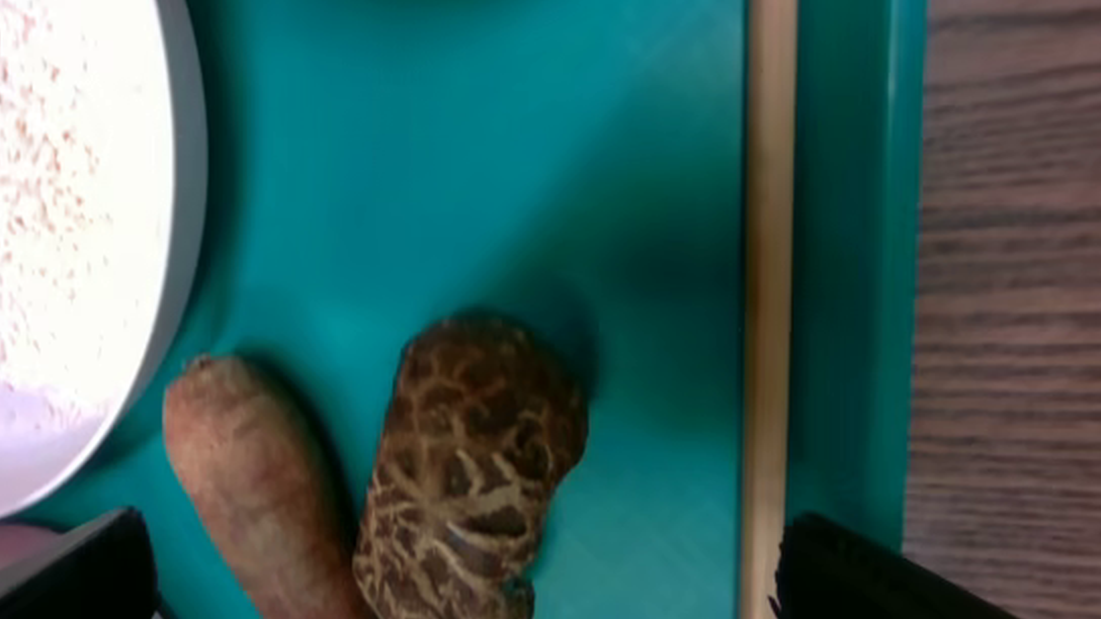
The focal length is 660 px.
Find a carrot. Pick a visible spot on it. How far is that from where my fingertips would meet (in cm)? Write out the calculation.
Where the fingertips would meet: pixel (462, 546), depth ≈ 9.5 cm
Carrot: pixel (241, 448), depth ≈ 12.2 cm
Ahead = object depth - fingertip depth = 12.2 - 9.5 = 2.7 cm
Right of the fingertips ≈ -4.1 cm
Down from the fingertips ≈ -0.8 cm
Total distance = sqrt(ahead^2 + right^2 + down^2) = sqrt(2.7^2 + (-4.1)^2 + (-0.8)^2) = 5.0 cm
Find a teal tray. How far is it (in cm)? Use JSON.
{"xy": [476, 98], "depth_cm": 12.2}
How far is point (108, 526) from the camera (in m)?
0.09
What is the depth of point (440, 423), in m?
0.11
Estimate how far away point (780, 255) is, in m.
0.11
